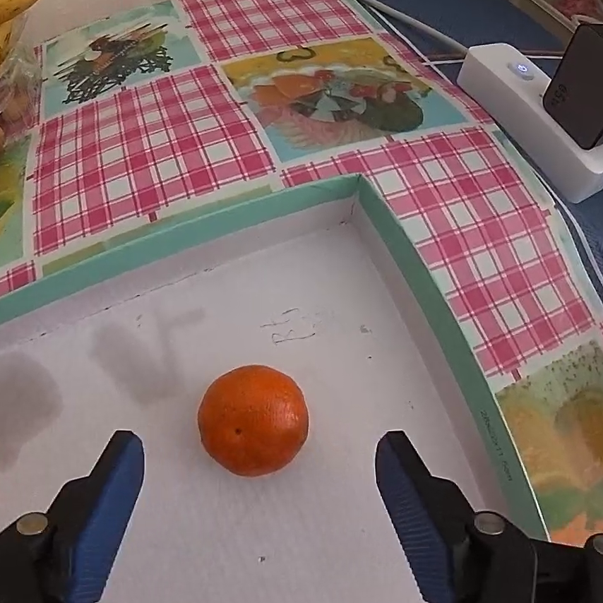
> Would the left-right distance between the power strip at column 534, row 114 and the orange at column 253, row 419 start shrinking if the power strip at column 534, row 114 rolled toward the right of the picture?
no
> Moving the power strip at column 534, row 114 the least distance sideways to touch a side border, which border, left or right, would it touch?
right
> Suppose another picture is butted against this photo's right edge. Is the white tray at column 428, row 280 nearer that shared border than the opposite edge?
yes
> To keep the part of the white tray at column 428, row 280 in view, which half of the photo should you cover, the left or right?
left
